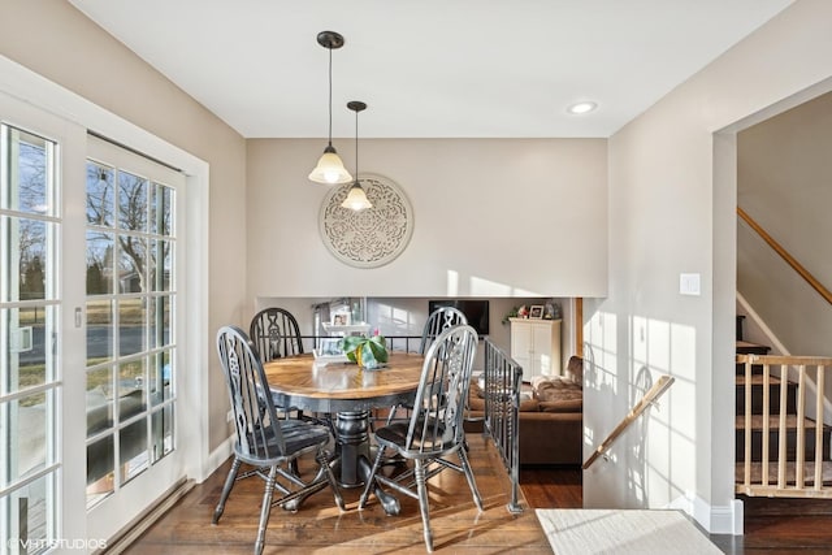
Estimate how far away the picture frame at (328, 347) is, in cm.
283.2
